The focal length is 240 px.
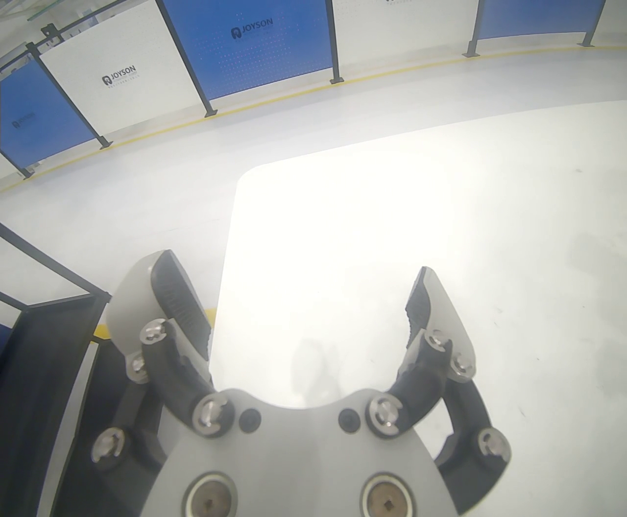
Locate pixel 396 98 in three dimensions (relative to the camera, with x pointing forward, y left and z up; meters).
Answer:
(2.023, -0.817, 1.423)

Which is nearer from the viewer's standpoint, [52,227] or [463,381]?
[463,381]

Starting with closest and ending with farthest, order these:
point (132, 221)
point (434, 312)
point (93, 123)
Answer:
point (434, 312), point (132, 221), point (93, 123)

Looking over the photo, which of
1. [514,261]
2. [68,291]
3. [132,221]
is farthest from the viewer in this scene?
[132,221]

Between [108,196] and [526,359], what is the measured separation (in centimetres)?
286.8

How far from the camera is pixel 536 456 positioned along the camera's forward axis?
15.7 centimetres

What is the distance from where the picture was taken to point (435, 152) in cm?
38.7

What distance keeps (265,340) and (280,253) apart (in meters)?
0.122

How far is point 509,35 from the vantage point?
2138 millimetres

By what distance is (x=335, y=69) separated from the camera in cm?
237.8

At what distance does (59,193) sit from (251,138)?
2332 mm

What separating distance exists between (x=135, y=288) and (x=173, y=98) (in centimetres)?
331.7

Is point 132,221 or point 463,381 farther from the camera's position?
point 132,221

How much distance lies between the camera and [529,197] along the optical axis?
29.6 cm

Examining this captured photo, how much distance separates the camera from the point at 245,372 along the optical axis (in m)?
0.247

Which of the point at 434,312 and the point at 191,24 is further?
the point at 191,24

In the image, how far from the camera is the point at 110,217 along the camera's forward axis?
74.79 inches

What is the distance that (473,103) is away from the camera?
1748 mm

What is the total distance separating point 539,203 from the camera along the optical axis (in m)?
0.287

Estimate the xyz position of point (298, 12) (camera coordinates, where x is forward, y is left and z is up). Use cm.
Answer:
(199.3, 5.9, 223.8)

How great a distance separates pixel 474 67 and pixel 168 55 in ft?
9.880

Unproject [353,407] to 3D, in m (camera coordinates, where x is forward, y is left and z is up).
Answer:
(0.061, -0.013, -0.040)

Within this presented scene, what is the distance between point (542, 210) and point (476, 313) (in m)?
0.182
